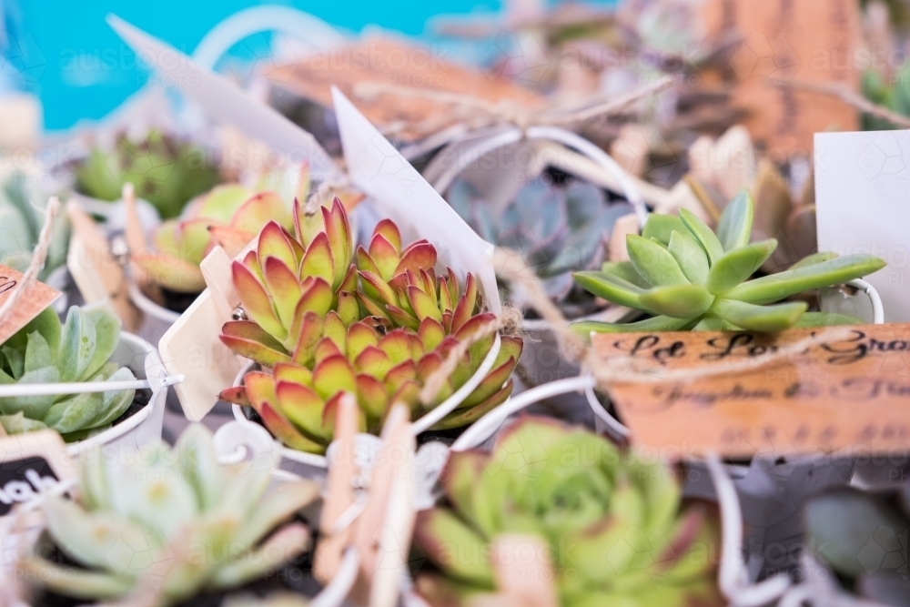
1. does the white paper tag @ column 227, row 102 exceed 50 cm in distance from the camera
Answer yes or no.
no
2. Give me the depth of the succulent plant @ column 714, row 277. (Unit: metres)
~0.22 m
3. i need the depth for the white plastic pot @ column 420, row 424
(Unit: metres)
~0.21 m
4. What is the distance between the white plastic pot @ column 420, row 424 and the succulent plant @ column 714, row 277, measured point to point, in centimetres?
~8 cm
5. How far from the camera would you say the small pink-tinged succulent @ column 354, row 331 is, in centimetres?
~21 cm
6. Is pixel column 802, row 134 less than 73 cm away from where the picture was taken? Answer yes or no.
yes
